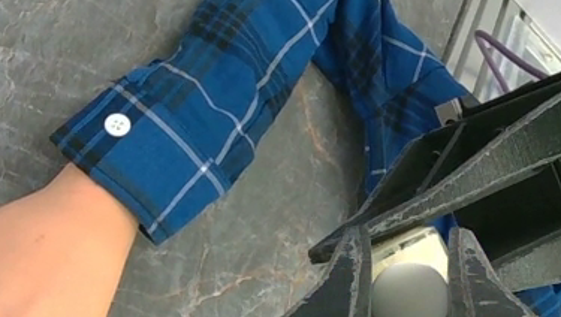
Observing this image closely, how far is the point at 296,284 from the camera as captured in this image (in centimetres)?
44.8

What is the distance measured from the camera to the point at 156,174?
14.48 inches

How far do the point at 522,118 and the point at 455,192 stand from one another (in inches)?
1.28

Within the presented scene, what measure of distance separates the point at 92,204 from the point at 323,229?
18.0cm

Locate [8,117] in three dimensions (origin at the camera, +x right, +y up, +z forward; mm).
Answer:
(-144, 22, 393)

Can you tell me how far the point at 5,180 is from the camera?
0.380 meters

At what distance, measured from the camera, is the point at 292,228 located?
46.4 centimetres

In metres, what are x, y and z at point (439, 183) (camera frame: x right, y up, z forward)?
(0.050, -0.008, 0.197)

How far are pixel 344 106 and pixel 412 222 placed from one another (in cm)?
35.1

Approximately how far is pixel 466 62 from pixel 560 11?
19.2cm

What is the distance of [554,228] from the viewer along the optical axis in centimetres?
19.6

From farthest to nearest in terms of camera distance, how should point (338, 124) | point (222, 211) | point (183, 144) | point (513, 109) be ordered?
point (338, 124)
point (222, 211)
point (183, 144)
point (513, 109)

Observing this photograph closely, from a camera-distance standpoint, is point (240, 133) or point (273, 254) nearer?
point (240, 133)

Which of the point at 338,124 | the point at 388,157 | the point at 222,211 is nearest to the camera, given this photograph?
the point at 222,211

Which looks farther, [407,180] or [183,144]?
[183,144]

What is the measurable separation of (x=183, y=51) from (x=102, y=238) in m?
0.131

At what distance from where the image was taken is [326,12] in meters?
0.501

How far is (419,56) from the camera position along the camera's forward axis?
510 mm

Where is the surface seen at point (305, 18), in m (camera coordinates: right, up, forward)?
(0.021, 0.103, 0.486)

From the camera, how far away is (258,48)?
1.490 feet

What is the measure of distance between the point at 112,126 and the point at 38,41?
9.1 centimetres

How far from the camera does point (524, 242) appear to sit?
19.8cm

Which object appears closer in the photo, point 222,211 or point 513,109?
point 513,109
